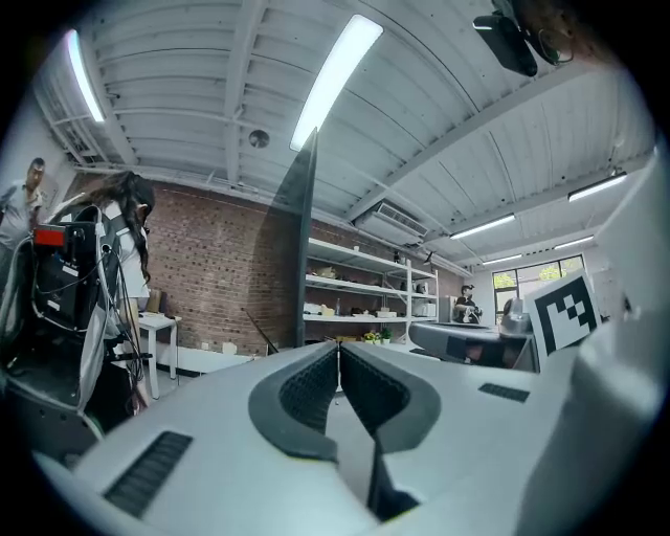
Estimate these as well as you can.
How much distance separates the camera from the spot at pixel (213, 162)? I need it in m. 1.76
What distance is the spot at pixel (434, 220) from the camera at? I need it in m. 2.47
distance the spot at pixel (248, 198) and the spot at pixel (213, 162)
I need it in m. 0.82
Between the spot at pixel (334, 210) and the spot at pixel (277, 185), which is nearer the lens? spot at pixel (277, 185)
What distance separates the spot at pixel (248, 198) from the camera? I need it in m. 2.09
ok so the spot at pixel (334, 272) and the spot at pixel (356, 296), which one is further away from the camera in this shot spot at pixel (356, 296)
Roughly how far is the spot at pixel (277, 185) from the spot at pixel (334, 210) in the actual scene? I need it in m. 1.14
